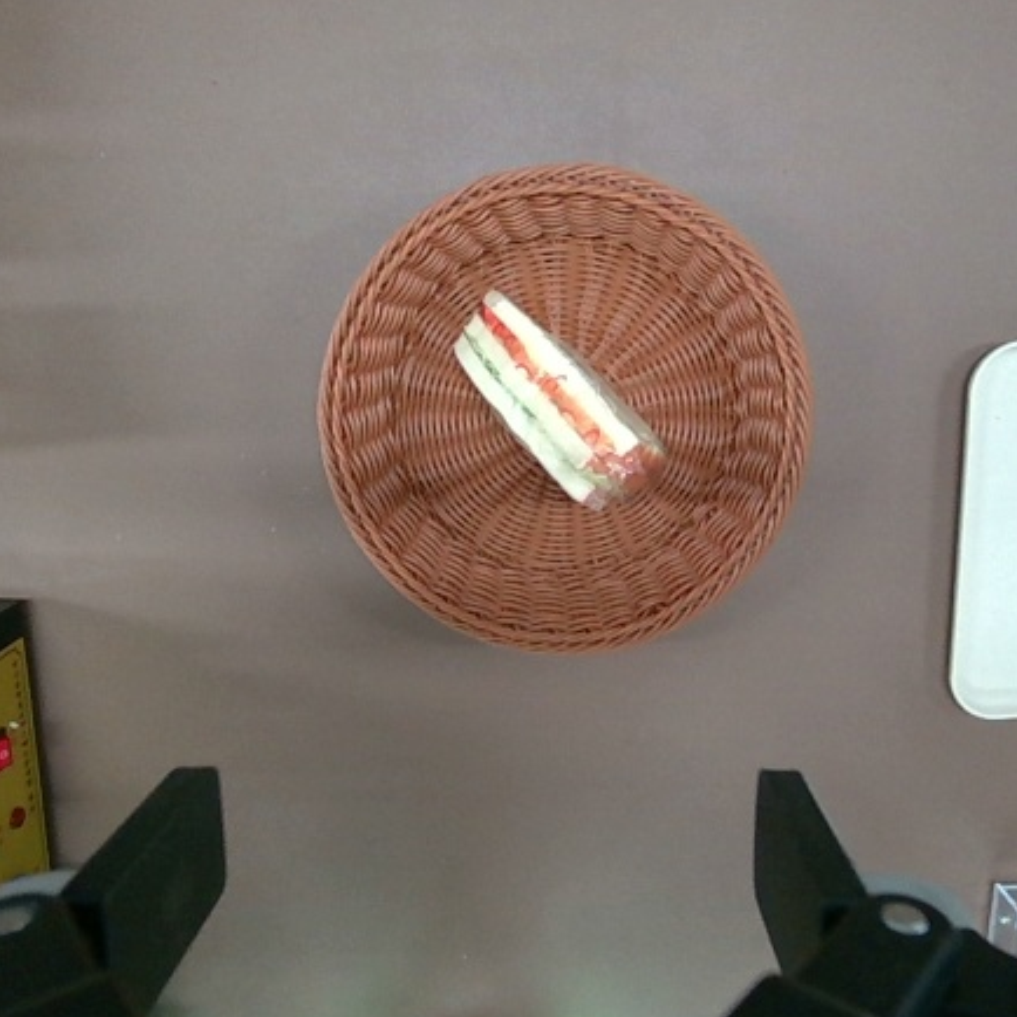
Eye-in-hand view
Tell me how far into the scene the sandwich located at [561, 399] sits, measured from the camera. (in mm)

493 millimetres

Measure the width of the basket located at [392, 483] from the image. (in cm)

29.2 centimetres

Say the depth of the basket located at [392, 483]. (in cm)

58.1 centimetres

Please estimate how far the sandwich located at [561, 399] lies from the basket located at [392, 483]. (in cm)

14.6 centimetres

